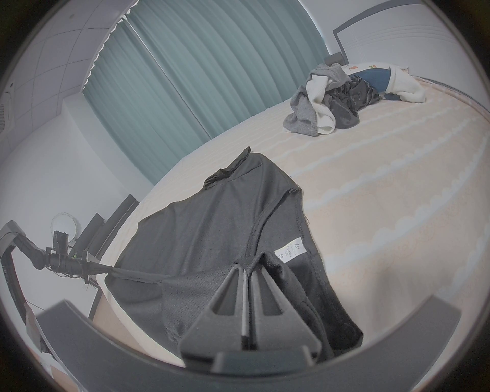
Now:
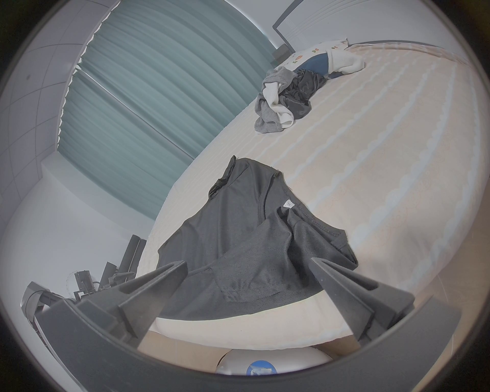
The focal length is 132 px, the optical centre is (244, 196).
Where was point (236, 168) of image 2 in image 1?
[246, 162]
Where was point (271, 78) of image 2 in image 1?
[322, 71]
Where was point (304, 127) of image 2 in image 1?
[347, 141]
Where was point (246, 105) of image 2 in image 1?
[282, 101]
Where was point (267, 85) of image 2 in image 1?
[315, 77]
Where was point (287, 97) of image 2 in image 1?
[335, 99]
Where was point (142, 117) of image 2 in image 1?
[172, 82]
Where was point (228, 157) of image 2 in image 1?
[242, 147]
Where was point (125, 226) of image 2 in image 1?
[125, 184]
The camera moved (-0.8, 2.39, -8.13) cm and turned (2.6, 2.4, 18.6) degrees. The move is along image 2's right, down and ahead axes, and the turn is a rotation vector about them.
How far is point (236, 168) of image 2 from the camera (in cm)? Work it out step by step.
Match in image 1: (246, 162)
Lens distortion: small
Corrected for the turn = (246, 162) rotated by (-2.6, -2.4, -18.6) degrees = (231, 170)
Parallax in x = 231 − 236 = -5 px, too small to triangulate
Estimated depth ≈ 41.3 cm
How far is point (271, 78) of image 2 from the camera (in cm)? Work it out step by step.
Match in image 1: (322, 71)
Lens distortion: too large to triangulate
Estimated depth ≈ 31.1 cm
